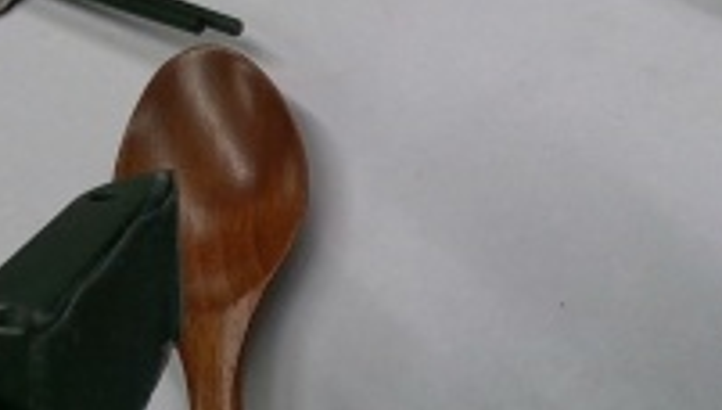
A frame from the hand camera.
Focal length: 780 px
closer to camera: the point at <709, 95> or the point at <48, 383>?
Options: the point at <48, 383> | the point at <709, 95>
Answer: the point at <48, 383>
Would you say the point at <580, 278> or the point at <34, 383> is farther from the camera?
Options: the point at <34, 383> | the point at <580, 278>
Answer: the point at <580, 278>
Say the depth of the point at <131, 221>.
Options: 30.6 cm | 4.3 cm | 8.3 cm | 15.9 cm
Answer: 8.3 cm
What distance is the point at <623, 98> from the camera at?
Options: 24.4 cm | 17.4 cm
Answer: 17.4 cm
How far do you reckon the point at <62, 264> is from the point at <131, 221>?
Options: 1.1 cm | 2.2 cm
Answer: 1.1 cm
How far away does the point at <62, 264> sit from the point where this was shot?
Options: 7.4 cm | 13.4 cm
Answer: 7.4 cm
